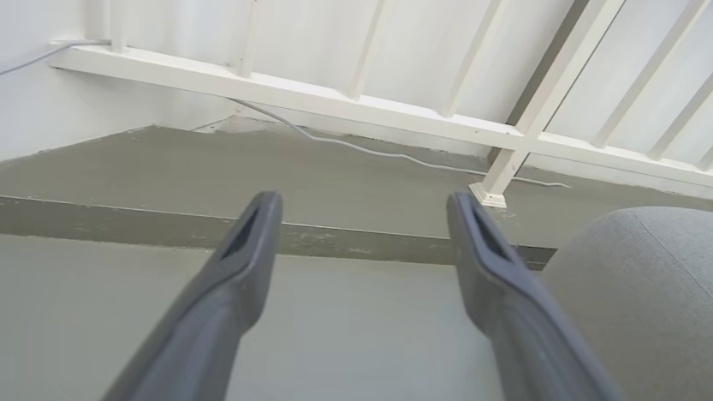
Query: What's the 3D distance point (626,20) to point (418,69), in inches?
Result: approximately 18.7 in
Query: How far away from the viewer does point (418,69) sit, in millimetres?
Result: approximately 988 mm
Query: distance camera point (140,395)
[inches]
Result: approximately 2.4 in
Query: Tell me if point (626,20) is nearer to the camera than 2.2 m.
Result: yes
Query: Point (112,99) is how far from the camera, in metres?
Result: approximately 0.703 m
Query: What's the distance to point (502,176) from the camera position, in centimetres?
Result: approximately 92.0 cm
